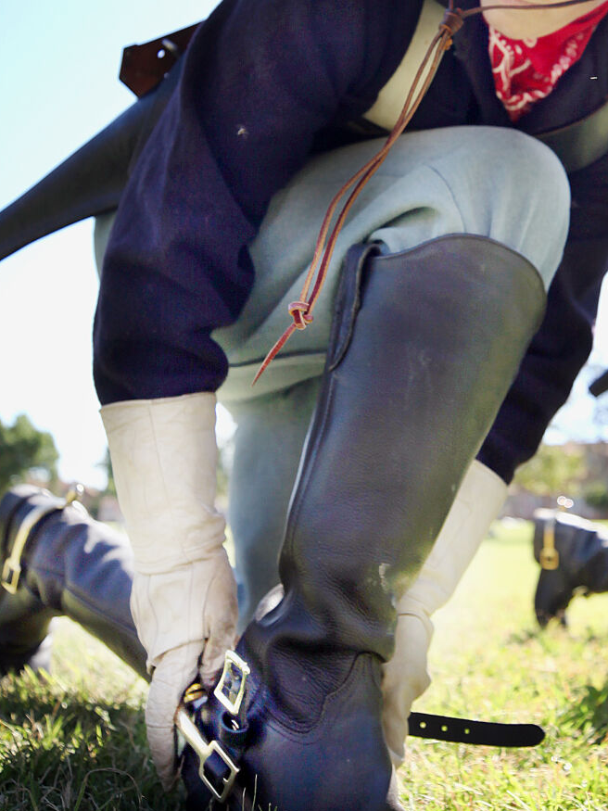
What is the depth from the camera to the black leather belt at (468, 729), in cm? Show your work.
Edge pixels: (407, 724), (543, 738)
Physical span parallel to the image plane ≈ 18.0 cm
Span in pixels = √((543 − 407)² + (738 − 724)²) = 137 px
Focal length ≈ 980 px
Distance from the camera = focal length × physical span / span in pixels = 980 × 18.0 / 137 = 128.8 cm
